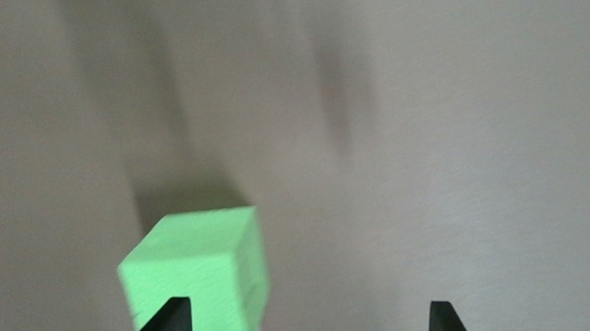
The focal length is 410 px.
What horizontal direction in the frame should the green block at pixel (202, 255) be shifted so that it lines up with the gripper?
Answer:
Right.
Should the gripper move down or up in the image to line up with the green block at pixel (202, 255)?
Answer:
Up.
